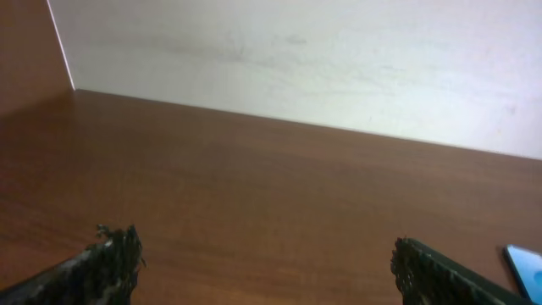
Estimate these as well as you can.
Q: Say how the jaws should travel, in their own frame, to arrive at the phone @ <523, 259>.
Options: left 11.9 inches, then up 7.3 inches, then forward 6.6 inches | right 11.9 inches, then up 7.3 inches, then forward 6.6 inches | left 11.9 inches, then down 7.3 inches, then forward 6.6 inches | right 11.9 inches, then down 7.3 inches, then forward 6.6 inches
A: right 11.9 inches, then down 7.3 inches, then forward 6.6 inches
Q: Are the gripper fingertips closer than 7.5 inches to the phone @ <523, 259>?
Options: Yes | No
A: No
